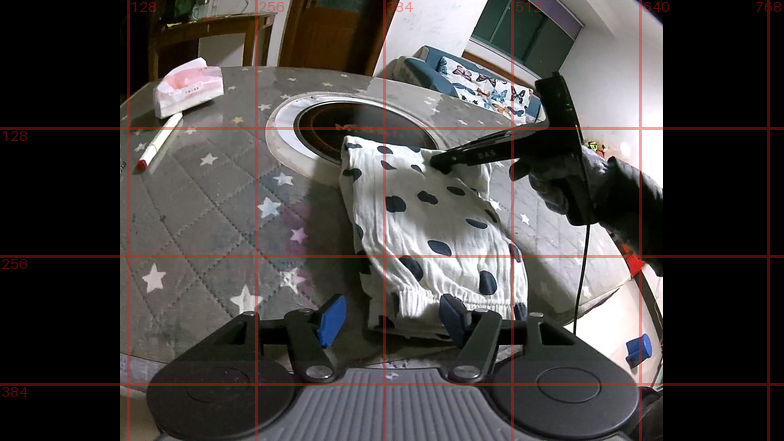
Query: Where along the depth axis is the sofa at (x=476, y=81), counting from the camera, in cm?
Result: 197.1 cm
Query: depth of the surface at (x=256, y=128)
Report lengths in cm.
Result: 29.8 cm
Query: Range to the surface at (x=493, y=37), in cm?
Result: 232.0 cm
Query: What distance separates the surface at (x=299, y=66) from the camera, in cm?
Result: 190.4 cm
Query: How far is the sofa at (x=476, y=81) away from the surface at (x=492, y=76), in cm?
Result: 32.8 cm
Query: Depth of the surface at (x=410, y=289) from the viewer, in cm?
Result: 15.4 cm
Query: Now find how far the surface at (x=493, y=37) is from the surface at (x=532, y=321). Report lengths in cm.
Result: 370.0 cm
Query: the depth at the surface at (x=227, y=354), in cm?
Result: 6.0 cm
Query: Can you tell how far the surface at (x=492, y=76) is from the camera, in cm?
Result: 207.9 cm
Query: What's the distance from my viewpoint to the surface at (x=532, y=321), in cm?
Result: 8.3 cm
